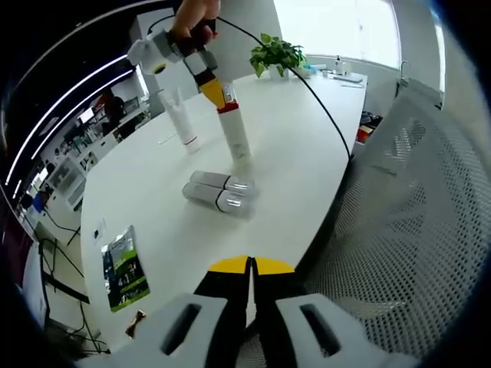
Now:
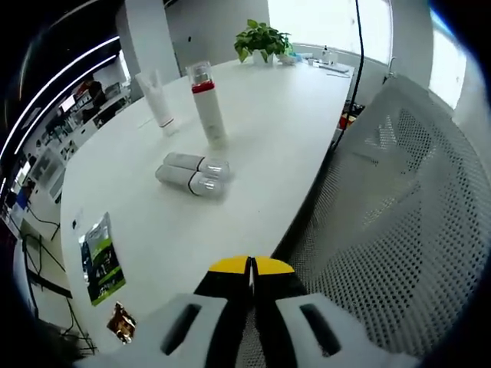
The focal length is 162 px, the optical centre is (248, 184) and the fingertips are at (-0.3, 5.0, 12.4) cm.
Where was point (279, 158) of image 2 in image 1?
[301, 175]
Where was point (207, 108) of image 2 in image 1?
[232, 127]
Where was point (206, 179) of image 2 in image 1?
[233, 197]
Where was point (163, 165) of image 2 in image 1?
[189, 182]
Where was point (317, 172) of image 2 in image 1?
[338, 187]
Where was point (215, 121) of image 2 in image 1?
[240, 140]
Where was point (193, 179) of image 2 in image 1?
[220, 197]
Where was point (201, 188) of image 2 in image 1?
[228, 205]
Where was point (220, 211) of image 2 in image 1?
[247, 228]
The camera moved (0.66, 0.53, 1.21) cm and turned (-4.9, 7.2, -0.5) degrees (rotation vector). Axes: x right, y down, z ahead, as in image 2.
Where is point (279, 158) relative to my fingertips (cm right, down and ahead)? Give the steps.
In image 1: (301, 175)
Lens distortion: small
Corrected for the turn = (301, 175) rotated by (4.9, -7.2, 0.5) degrees = (280, 162)
Parallax in y = 162 - 158 = 4 px, too small to triangulate
Estimated depth: about 26.7 cm
Right of the camera: about 5.3 cm
Down from the camera: about -4.4 cm
From the fingertips = (right, down, depth) - fingertips = (5.3, -4.4, 26.7) - (-0.3, 5.0, 12.4) = (5.6, -9.4, 14.3) cm
Between the fingers? no
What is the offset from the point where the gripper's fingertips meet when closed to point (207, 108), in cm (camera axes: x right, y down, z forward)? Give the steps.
In image 1: (232, 127)
Lens distortion: small
Corrected for the turn = (232, 127) rotated by (4.9, -7.2, 0.5) degrees = (211, 109)
Parallax in x = 211 - 207 = 4 px, too small to triangulate
Estimated depth: about 23.8 cm
Right of the camera: about -6.7 cm
Down from the camera: about -12.3 cm
From the fingertips = (right, down, depth) - fingertips = (-6.7, -12.3, 23.8) - (-0.3, 5.0, 12.4) = (-6.4, -17.3, 11.4) cm
Between the fingers? no
